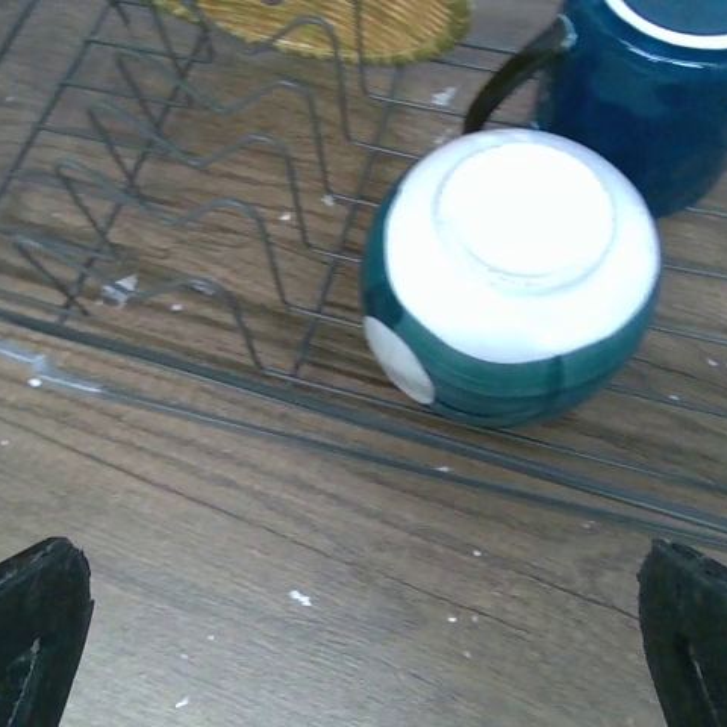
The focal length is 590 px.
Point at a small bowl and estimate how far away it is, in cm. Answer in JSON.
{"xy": [511, 273], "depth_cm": 18.6}
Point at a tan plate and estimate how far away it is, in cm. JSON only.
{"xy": [406, 31], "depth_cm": 26.2}
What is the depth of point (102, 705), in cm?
23.2
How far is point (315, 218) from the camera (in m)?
0.294
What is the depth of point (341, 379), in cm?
26.7
